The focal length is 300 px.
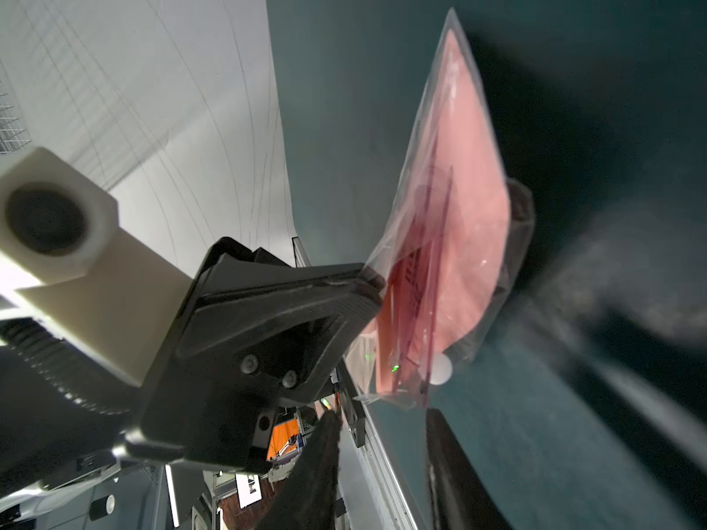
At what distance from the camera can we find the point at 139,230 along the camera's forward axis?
58.0 centimetres

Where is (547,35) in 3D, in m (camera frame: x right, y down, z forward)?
(0.053, -0.058, 0.076)

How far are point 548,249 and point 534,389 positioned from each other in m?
0.048

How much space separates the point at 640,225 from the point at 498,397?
3.22 inches

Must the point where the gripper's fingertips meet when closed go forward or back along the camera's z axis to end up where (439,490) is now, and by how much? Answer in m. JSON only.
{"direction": "back", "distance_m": 0.019}

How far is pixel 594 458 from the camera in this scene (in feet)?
0.280

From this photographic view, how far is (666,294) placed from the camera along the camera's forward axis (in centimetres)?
6.2

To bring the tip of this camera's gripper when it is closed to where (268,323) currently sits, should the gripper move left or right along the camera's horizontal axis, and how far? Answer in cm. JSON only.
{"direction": "left", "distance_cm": 3.9}

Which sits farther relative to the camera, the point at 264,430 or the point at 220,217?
the point at 220,217

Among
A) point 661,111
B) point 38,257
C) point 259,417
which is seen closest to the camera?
point 661,111

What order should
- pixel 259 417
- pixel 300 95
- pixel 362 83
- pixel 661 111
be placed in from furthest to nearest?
pixel 300 95, pixel 362 83, pixel 259 417, pixel 661 111

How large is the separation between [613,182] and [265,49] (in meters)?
0.566

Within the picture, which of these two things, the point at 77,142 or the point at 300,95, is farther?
the point at 77,142

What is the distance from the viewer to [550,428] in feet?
0.322

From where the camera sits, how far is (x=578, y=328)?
0.083 meters

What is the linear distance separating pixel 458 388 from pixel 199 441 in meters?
0.118

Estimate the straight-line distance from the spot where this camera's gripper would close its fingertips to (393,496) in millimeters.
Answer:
243

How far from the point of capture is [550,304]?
9.0 centimetres

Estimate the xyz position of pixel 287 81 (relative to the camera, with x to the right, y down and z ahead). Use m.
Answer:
(-0.089, -0.235, 0.410)

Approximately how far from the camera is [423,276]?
0.351 feet

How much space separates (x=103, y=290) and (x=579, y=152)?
0.170 metres

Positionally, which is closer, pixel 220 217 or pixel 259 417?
pixel 259 417

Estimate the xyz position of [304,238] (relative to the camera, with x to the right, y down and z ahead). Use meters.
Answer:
(-0.081, -0.043, 0.516)

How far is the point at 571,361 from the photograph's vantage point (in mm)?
87

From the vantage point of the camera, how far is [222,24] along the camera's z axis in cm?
46.3

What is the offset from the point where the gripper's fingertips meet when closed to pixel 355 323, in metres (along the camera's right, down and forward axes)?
(-0.005, -0.027, 0.027)

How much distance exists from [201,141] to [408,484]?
0.565 m
